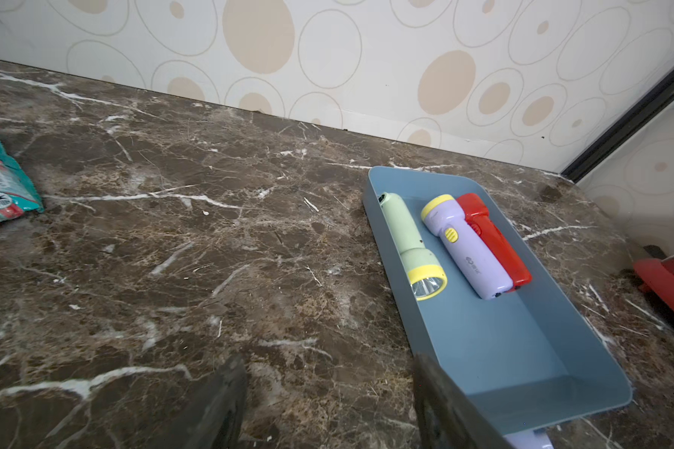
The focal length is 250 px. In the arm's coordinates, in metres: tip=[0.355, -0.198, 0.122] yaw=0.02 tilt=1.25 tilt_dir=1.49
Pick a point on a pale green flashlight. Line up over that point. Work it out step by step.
Pale green flashlight: pixel (425, 274)
Going straight down, the gripper lands at: (282, 423)
Error right in the picture ≈ 0.112 m
Error up in the picture ≈ 0.102 m
Picture right, in the arm's axes = (cos(yaw), sin(yaw)) = (cos(0.02), sin(0.02)) = (1.000, 0.020)
Picture up, in the arm's axes = (-sin(yaw), cos(yaw)) = (-0.020, 1.000)
Move = error right * picture right + error up * picture up = 0.112 * (1.000, 0.020) + 0.102 * (-0.020, 1.000) = (0.110, 0.104) m
New position = tip + move = (0.355, -0.198) + (0.110, 0.104) = (0.465, -0.094) m
Length of the move = sqrt(0.110^2 + 0.104^2) = 0.151 m
Lined up already (within 0.02 m)? 0.151 >= 0.02, so no
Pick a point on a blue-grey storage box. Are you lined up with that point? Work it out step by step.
Blue-grey storage box: pixel (516, 347)
Going straight down, the gripper lands at: (282, 423)
Error right in the picture ≈ 0.230 m
Error up in the picture ≈ 0.065 m
Picture right, in the arm's axes = (cos(yaw), sin(yaw)) = (cos(0.02), sin(0.02)) = (1.000, 0.020)
Picture up, in the arm's axes = (-sin(yaw), cos(yaw)) = (-0.020, 1.000)
Move = error right * picture right + error up * picture up = 0.230 * (1.000, 0.020) + 0.065 * (-0.020, 1.000) = (0.229, 0.070) m
New position = tip + move = (0.355, -0.198) + (0.229, 0.070) = (0.584, -0.128) m
Length of the move = sqrt(0.229^2 + 0.070^2) = 0.239 m
Lined up (within 0.02 m)? 0.239 >= 0.02, so no
